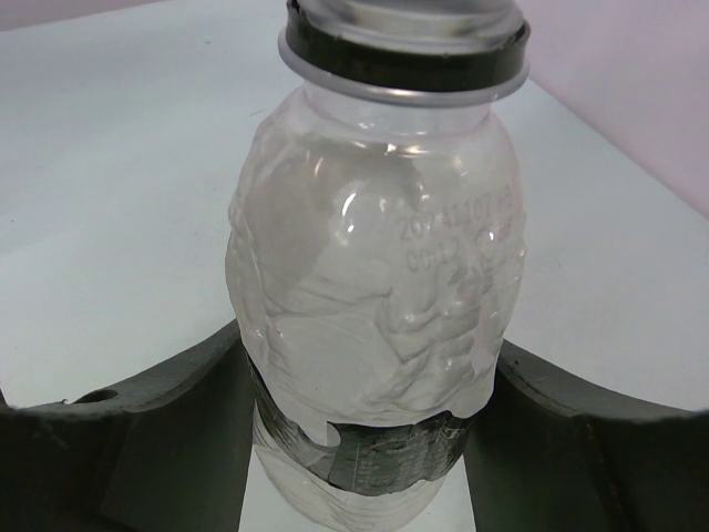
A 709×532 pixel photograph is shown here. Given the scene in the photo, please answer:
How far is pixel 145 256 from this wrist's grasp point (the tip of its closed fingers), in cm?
29.0

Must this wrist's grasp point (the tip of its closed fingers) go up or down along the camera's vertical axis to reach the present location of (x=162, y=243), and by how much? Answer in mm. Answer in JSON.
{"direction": "up", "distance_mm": 39}

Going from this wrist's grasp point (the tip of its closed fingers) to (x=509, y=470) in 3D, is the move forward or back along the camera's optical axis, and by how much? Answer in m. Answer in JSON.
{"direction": "back", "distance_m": 0.062}

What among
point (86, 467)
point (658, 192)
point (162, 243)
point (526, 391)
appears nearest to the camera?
point (86, 467)

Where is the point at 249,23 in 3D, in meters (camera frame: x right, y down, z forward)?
(-0.148, -0.331, 0.580)

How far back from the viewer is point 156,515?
0.239 ft

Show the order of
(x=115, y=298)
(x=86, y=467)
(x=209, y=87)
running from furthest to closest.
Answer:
(x=209, y=87) → (x=115, y=298) → (x=86, y=467)

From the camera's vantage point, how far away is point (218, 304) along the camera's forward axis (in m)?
0.361

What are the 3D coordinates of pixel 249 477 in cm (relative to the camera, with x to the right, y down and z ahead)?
(-7.6, 14.5, 29.9)

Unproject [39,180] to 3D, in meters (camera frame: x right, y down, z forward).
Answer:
(-0.295, -0.082, 0.395)

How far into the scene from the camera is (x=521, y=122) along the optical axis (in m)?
0.568

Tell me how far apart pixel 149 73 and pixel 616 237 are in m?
0.566

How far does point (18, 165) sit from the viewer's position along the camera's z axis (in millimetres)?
399

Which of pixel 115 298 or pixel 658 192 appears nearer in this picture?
pixel 115 298

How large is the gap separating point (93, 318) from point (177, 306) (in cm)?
6.3

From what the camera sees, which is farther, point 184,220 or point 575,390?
point 184,220

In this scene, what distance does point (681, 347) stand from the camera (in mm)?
420

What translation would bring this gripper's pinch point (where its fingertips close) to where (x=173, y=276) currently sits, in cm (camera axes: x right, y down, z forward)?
(-15.7, -1.0, 21.8)

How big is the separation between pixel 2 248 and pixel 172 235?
0.132 m

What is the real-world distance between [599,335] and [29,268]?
0.507m

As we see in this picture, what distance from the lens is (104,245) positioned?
371 millimetres

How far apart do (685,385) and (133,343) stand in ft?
1.590

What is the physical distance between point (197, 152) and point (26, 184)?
15.4 cm

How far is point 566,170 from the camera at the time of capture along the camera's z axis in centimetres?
53.2

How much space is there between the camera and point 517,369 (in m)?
0.090

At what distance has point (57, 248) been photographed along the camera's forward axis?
14.26 inches

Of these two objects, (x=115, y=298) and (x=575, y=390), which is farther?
(x=115, y=298)
